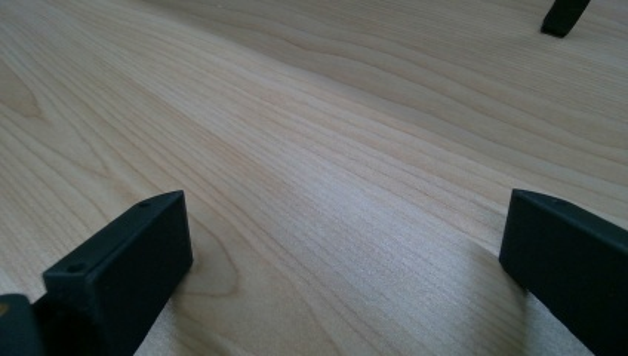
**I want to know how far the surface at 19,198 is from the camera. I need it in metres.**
Approximately 0.145 m.

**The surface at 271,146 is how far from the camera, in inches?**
It's roughly 6.5 in from the lens.

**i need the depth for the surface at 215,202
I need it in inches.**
About 5.7 in from the camera.

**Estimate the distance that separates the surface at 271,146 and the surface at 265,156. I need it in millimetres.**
approx 7 mm

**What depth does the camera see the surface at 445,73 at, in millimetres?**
Roughly 206 mm from the viewpoint.

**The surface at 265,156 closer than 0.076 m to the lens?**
No.

